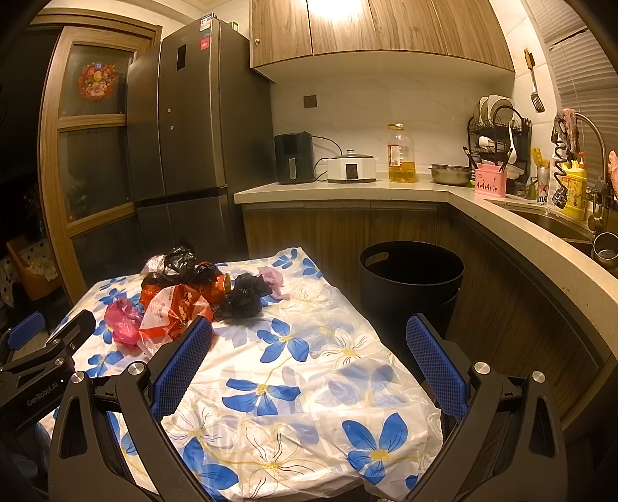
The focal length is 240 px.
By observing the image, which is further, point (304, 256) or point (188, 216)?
point (188, 216)

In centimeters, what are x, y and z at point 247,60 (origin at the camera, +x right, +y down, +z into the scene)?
(-34.7, -110.3, 100.6)

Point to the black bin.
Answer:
(411, 278)

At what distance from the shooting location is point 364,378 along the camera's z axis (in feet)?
0.912

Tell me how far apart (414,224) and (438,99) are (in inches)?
37.36

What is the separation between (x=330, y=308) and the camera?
0.428m

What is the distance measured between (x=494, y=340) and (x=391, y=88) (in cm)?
146.3

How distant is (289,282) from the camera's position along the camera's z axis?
0.565m

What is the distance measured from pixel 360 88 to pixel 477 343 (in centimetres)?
149.2

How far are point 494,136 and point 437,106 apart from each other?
50.2cm

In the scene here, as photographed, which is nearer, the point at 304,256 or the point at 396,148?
the point at 304,256

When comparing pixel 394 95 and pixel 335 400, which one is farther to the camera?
pixel 394 95

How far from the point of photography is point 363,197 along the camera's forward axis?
94.7 centimetres

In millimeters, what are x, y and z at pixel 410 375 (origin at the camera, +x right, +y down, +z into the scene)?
(140, 168, 273)

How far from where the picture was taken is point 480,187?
0.816 meters

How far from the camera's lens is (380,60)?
0.964 m

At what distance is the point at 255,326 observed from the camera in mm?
393

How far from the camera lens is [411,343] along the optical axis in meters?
0.104
